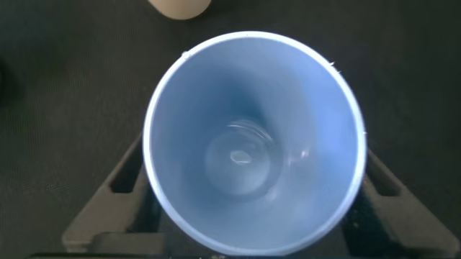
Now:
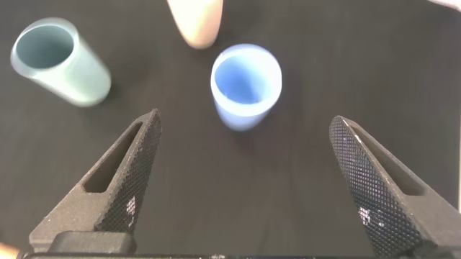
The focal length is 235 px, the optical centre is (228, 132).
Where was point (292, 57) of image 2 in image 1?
[359, 56]
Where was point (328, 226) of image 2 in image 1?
out of view
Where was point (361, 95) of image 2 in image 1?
out of view
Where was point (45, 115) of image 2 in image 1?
out of view
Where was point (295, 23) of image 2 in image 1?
out of view
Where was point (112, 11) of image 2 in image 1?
out of view
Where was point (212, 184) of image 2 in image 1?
out of view
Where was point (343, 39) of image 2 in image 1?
out of view
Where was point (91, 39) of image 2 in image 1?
out of view
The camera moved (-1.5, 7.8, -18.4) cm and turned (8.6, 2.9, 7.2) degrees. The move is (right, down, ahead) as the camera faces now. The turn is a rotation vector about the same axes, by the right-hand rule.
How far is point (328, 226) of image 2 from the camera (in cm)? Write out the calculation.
Match in image 1: out of view, so can't triangulate
Depth ≈ 31.6 cm
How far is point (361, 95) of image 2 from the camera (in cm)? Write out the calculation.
Match in image 1: out of view, so can't triangulate
Depth ≈ 36.8 cm
